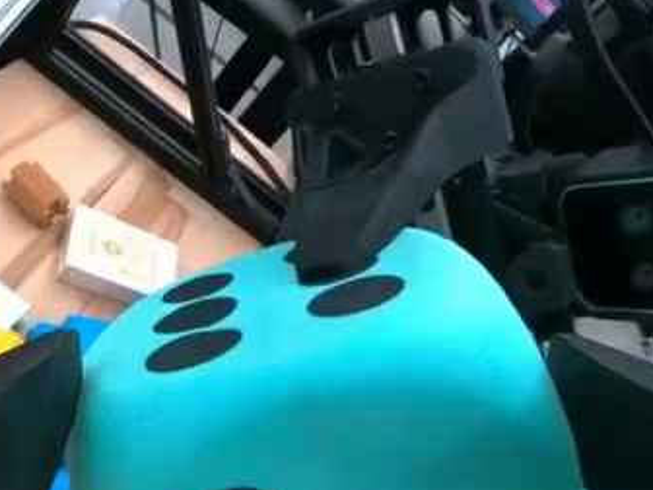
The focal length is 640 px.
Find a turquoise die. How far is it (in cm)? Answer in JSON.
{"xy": [323, 452], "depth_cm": 8.9}
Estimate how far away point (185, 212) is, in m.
0.608
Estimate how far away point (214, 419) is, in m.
0.090
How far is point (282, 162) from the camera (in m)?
0.794
